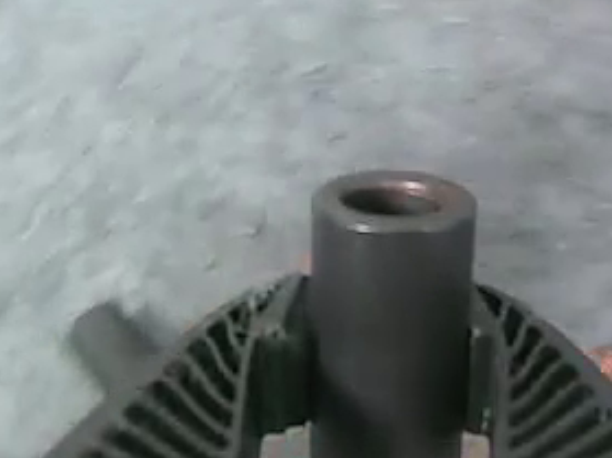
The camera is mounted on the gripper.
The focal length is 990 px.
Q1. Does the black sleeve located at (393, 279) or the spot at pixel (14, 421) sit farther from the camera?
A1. Ranking the black sleeve located at (393, 279) and the spot at pixel (14, 421) by depth, the farther comes out as the spot at pixel (14, 421).

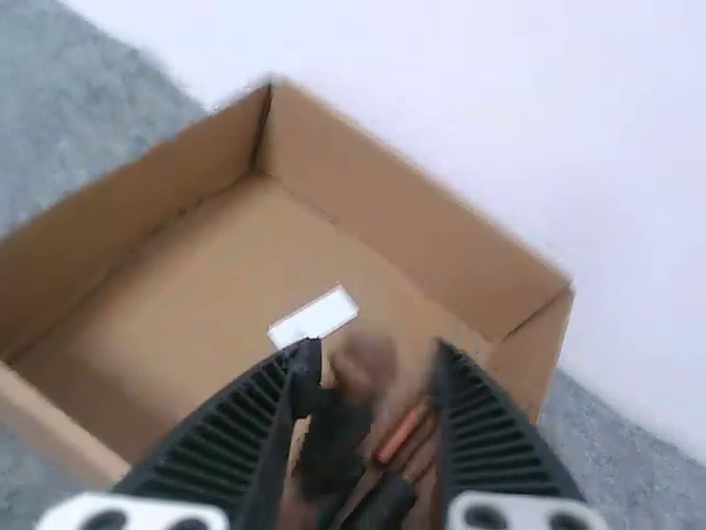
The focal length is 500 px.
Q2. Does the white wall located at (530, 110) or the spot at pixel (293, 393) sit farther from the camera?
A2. Ranking the white wall located at (530, 110) and the spot at pixel (293, 393) by depth, the farther comes out as the white wall located at (530, 110).

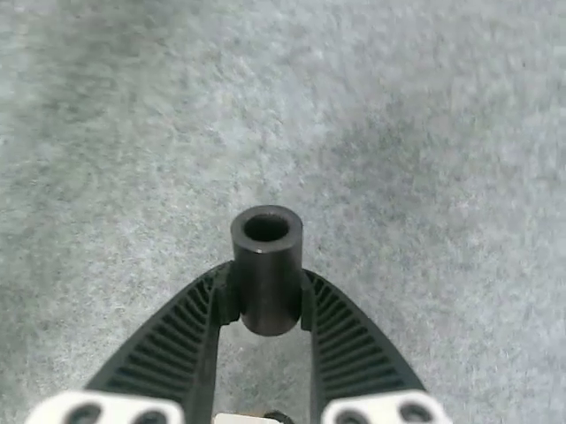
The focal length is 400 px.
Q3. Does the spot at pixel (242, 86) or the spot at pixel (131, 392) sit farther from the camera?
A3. Ranking the spot at pixel (242, 86) and the spot at pixel (131, 392) by depth, the farther comes out as the spot at pixel (242, 86).

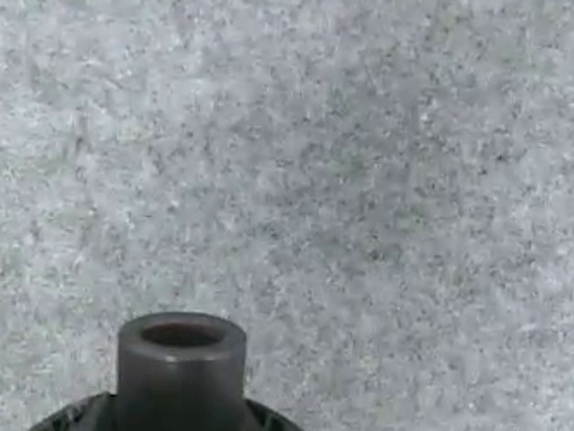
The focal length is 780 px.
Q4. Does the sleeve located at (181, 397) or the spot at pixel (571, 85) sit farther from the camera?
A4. Ranking the sleeve located at (181, 397) and the spot at pixel (571, 85) by depth, the farther comes out as the spot at pixel (571, 85).

